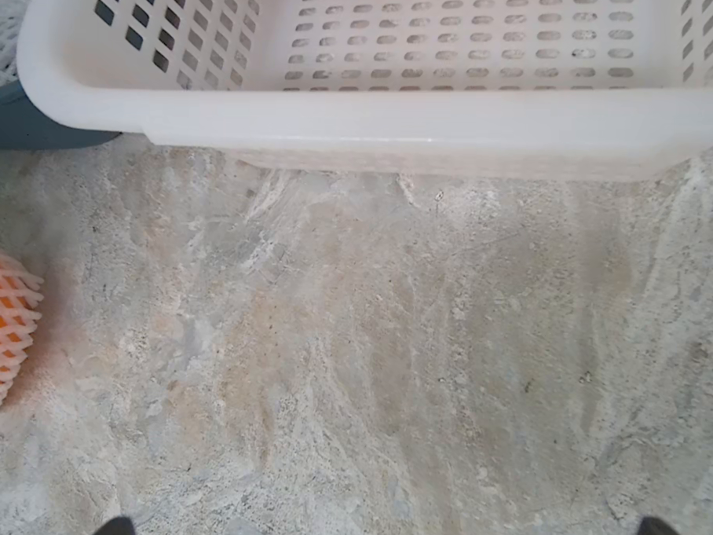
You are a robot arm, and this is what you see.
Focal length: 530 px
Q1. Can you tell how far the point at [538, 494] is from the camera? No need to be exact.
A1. 20 centimeters

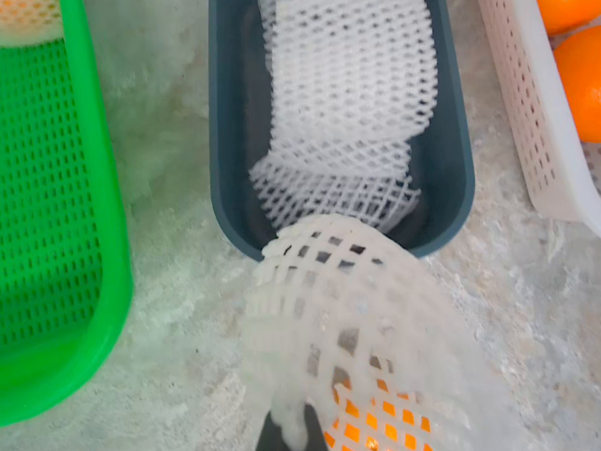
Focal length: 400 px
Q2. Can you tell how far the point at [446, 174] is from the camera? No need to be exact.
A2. 26 centimeters

